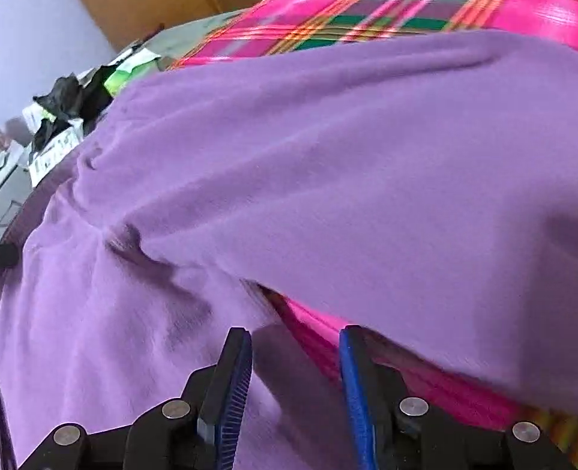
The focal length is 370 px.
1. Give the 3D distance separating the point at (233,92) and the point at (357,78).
3.1 inches
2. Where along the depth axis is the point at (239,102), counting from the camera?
8.5 inches
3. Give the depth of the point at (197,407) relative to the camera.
3.1 inches
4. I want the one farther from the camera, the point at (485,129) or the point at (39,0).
The point at (39,0)
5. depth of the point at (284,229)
6.1 inches
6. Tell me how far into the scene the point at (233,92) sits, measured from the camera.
8.8 inches
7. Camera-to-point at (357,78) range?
7.8 inches
